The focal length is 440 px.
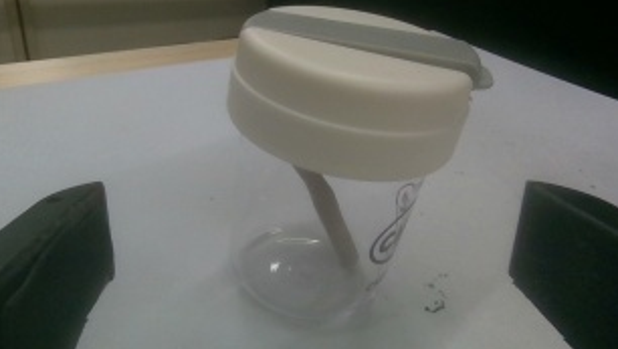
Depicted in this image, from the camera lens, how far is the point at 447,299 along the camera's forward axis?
22.0cm

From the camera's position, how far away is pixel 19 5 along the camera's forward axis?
47.22 inches

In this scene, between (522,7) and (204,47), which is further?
(522,7)

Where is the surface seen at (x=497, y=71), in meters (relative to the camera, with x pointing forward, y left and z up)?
(0.551, -0.226, 0.125)

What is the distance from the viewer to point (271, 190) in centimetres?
14.9

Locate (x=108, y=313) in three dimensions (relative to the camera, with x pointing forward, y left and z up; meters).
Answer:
(0.175, 0.084, -0.058)

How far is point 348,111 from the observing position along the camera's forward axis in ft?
0.401

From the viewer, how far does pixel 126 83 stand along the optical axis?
35.0 centimetres

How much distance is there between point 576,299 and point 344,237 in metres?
0.080

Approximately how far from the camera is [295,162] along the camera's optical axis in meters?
0.131

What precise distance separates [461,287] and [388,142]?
0.435 ft

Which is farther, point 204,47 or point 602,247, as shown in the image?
point 204,47

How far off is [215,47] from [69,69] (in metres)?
0.172

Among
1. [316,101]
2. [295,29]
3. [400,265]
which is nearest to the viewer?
[316,101]

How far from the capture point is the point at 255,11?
1770 mm

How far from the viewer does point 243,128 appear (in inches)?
5.49

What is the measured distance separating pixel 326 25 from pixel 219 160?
0.489ft

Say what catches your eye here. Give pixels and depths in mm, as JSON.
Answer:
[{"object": "cream screw-style lid", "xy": [350, 89], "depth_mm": 120}]
